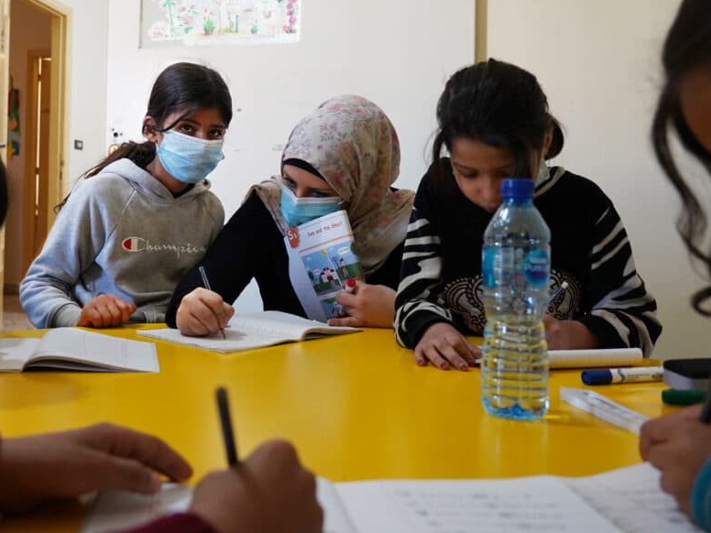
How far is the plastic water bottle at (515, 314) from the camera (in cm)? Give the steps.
Edge pixels: (515, 178), (515, 419)
Actual size ≈ 27.6 cm
Apparent size = 419 − 178 = 241 px
Focal length ≈ 710 px
Depth = focal length × actual size ÷ apparent size = 710 × 27.6 ÷ 241 = 81.3 cm
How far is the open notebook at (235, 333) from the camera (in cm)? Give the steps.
Edge pixels: (137, 333), (358, 330)
Actual size ≈ 39.4 cm
Apparent size = √((358 − 137)² + (333 − 330)²) = 221 px
Depth = focal length × actual size ÷ apparent size = 710 × 39.4 ÷ 221 = 126.6 cm
